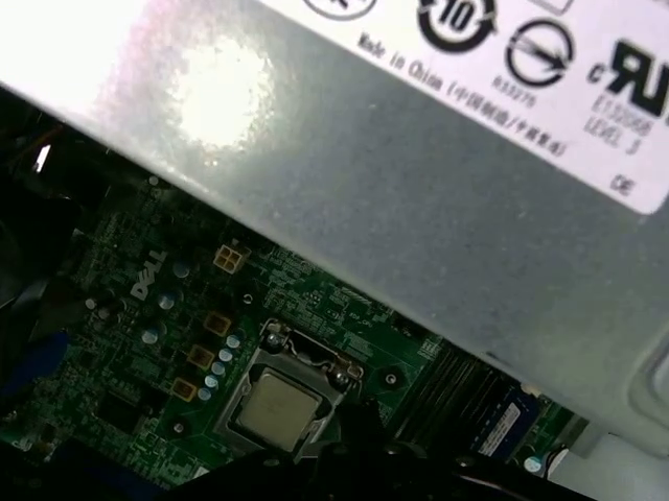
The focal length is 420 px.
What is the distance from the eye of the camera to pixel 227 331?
0.616 feet

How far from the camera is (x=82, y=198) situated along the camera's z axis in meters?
0.157

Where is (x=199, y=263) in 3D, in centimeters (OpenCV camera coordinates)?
(-6.1, 0.3, 18.9)

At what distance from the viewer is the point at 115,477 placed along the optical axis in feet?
0.657

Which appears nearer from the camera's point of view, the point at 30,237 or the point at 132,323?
the point at 30,237

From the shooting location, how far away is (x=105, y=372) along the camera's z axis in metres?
0.200

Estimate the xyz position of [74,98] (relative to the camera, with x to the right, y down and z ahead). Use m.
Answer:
(-0.026, -0.016, 0.041)

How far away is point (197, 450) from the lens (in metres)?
0.203

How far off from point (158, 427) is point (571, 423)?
198 mm

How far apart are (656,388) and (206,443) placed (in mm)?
203

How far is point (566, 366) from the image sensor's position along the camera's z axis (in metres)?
0.041

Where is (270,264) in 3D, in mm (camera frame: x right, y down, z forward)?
(-28, 4, 187)

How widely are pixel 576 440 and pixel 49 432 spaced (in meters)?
0.259

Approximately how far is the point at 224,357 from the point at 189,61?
165 millimetres

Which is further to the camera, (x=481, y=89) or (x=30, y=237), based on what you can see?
(x=30, y=237)

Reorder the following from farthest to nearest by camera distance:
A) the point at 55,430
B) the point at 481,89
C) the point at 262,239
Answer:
the point at 55,430 > the point at 262,239 > the point at 481,89

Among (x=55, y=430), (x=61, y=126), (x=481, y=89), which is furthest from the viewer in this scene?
(x=55, y=430)

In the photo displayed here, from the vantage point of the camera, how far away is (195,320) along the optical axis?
19.3 cm

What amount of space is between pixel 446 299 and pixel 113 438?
0.222 m

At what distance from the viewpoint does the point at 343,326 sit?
0.189m

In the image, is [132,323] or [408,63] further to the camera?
[132,323]

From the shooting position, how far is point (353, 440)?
10.7 centimetres

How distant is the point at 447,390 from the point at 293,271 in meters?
0.089
